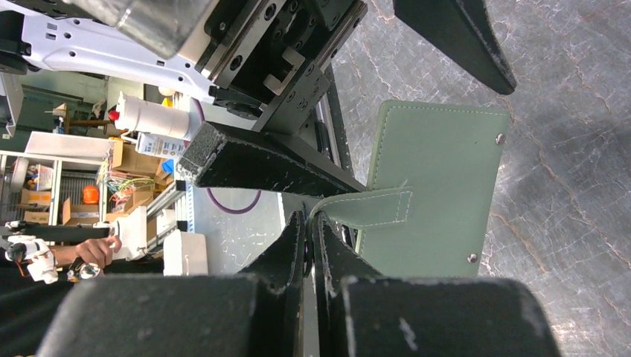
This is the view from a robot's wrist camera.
- distance from camera to pixel 216,178 (centimetres)?
- About 11.1 cm.
- Can you tell if pixel 47,94 is more than 300 cm away from the camera?
- Yes.
- Which one's nearer, pixel 519,256 or pixel 39,144?
- Pixel 519,256.
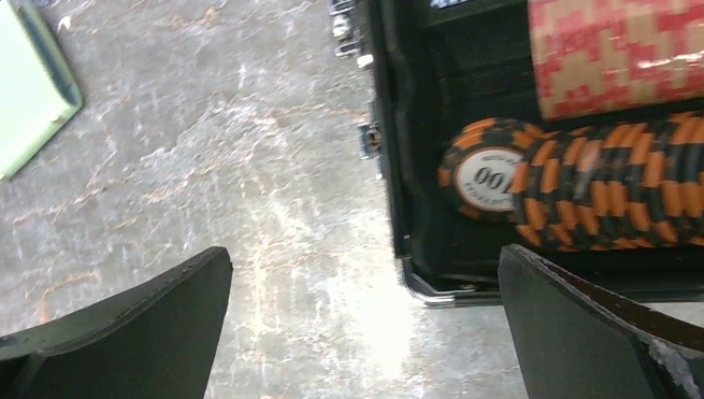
- distance from camera to pixel 30,53 (centimetres)?
- About 28.1 cm.
- Can you tell if pixel 422,37 is more than 20 cm away from the camera?
- No.
- Which one's nearer, pixel 664,271 or pixel 233,83?
- Pixel 664,271.
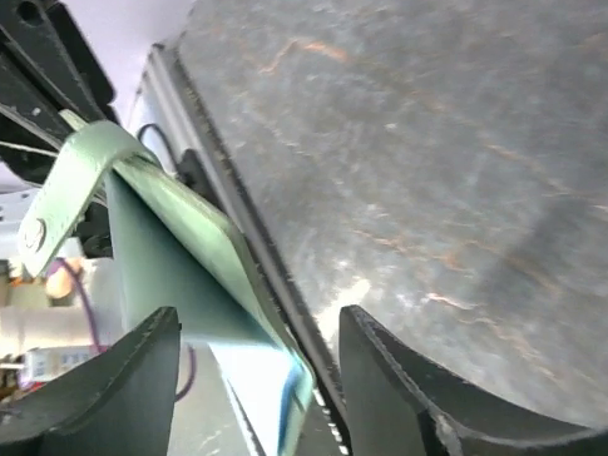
- distance from camera to pixel 21,129 (centimetres)?
- About 20.9 cm.
- Can you tell if pixel 77,345 is more than 200 cm away from the camera?
- No.
- Which one's nearer, pixel 273,29 or pixel 339,404?
- Pixel 339,404.
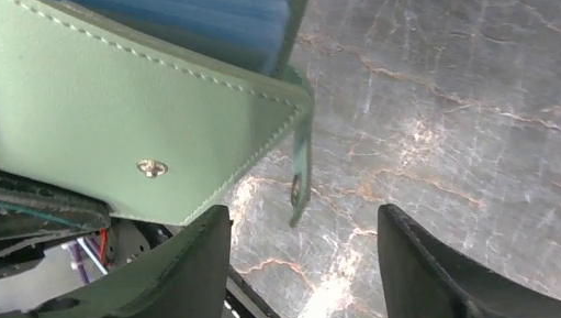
- distance from camera to pixel 38,270 (centimetres)?
- About 63.8 cm.
- Can you tell if pixel 188,100 is more than 20 cm away from the camera?
- No.
- Which one's nearer, pixel 105,7 or pixel 423,111?
- Pixel 105,7.
